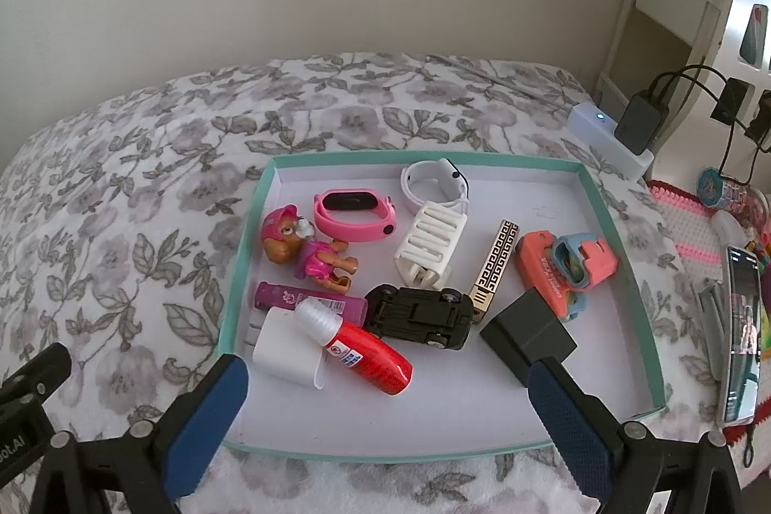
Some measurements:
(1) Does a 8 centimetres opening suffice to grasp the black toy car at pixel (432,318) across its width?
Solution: yes
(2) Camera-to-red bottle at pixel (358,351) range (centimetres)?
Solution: Looks like 17.8 centimetres.
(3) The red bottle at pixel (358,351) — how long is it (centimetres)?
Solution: Approximately 7.6 centimetres.
